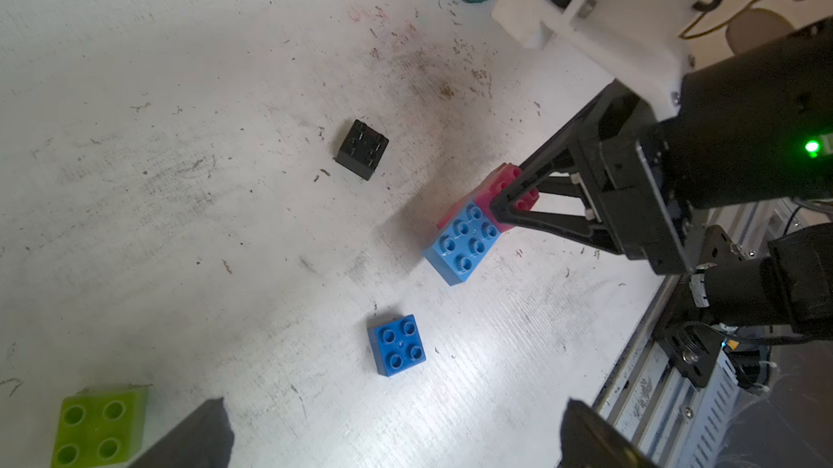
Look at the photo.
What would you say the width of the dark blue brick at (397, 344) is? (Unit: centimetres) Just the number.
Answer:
3.5
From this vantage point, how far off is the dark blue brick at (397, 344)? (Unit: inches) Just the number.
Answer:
9.2
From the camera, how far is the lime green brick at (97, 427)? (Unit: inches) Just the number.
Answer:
6.6
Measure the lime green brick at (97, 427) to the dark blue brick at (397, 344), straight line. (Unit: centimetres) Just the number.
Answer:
16.6
